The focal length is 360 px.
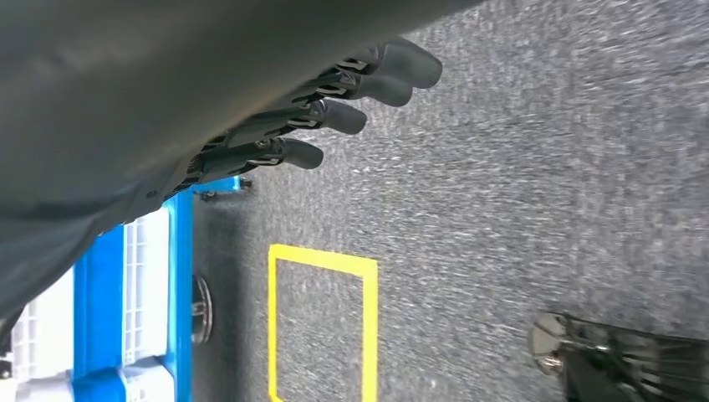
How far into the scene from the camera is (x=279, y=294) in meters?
1.035

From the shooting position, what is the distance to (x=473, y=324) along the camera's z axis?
617 millimetres

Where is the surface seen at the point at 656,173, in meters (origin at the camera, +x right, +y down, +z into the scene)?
(0.375, -0.031, 0.443)

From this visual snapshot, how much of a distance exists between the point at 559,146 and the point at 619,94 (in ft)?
0.311

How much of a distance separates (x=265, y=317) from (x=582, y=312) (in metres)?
0.856

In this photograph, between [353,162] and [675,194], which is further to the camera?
[353,162]

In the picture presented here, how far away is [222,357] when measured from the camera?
1297mm

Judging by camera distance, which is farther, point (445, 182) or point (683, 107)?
point (445, 182)

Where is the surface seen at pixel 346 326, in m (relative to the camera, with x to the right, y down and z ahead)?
(-0.019, 0.298, 0.841)

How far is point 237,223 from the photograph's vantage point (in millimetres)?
1213

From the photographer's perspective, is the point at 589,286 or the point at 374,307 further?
the point at 374,307

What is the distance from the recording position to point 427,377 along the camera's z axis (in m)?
0.684

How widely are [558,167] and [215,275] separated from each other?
1.204 m

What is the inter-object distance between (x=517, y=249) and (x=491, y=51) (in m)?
0.327

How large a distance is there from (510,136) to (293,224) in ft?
1.997

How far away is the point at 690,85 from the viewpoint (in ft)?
1.385

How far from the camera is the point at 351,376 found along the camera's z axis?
829mm

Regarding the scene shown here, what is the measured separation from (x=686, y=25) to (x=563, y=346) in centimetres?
43.4

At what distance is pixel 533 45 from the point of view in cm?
54.6

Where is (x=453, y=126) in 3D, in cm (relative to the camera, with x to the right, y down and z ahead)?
(17.7, -12.8, 64.3)

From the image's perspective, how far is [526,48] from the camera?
0.554 m
